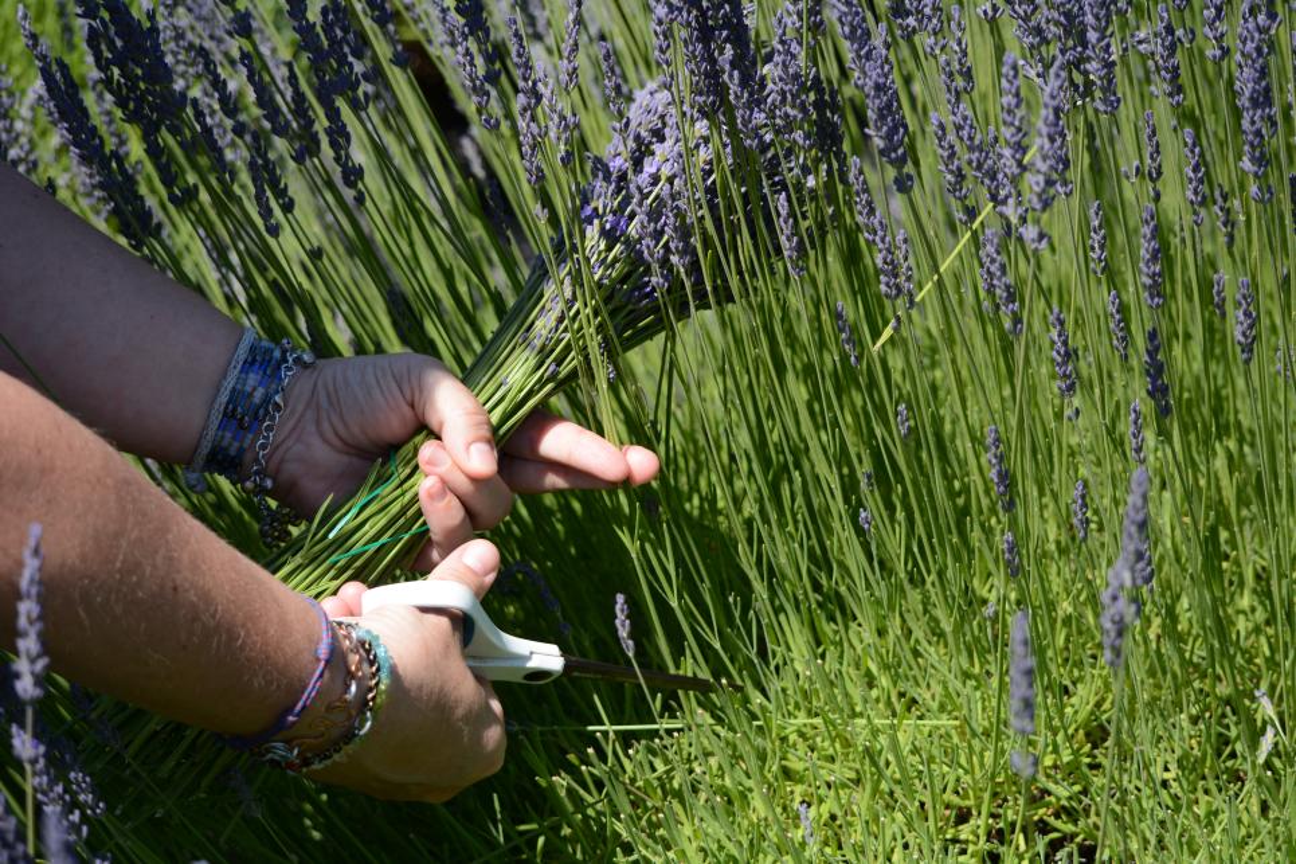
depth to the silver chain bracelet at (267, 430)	0.926 metres.
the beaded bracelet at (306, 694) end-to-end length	0.060 metres.
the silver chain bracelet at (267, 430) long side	0.100 metres.
